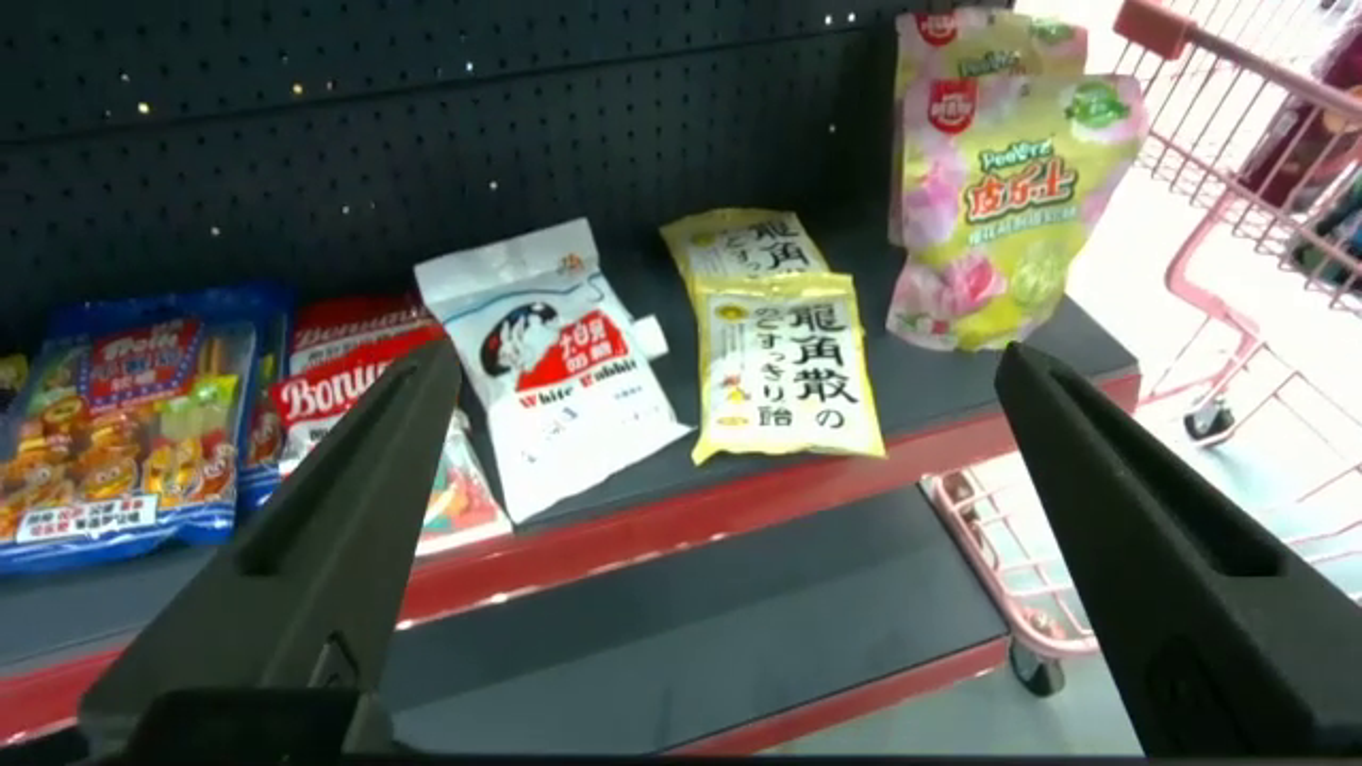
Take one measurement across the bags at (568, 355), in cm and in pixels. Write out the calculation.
Real span ≈ 14.2 cm
Endpoints: (474, 392), (653, 323)
Span in pixels = √((653 - 474)² + (392 - 323)²) = 192 px
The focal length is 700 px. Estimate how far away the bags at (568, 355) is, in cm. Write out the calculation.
Distance from the camera = focal length · real span / span in pixels = 700 · 14.2 / 192 = 51.8 cm
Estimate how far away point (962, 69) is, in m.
0.580
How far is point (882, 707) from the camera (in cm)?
81.0
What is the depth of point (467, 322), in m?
0.510
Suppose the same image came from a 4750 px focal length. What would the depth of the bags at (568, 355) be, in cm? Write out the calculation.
Distance from the camera = focal length · real span / span in pixels = 4750 · 14.2 / 192 = 351.3 cm
